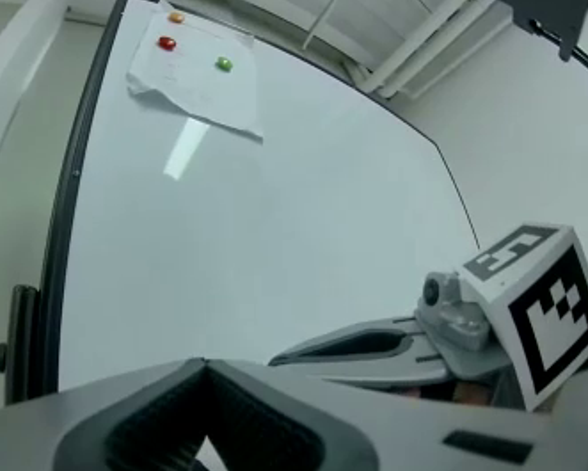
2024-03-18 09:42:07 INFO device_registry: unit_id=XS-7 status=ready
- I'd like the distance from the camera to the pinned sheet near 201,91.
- 34.6 centimeters.
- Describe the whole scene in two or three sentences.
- A large dark-framed whiteboard fills most of the view, with a sheet of paper held near its top left by small coloured round pieces. Grey gripper fingers stretch along the bottom edge, and another grey gripper part sits at the lower right beside a white cube with black square patterns. Pale walls and white pipes near the ceiling are visible around the board.
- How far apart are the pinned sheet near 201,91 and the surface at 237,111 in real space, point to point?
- 6.1 centimeters.
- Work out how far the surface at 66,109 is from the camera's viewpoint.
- 64.3 centimeters.
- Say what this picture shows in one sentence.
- A gripper's wide-angle camera looks up at a large whiteboard with a sheet of paper on it, while another gripper with a marker-covered cube sits at the right.
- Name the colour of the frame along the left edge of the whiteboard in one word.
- Black
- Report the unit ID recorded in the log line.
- The unit ID is XS-7.
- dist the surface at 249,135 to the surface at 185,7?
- 36.6 centimeters.
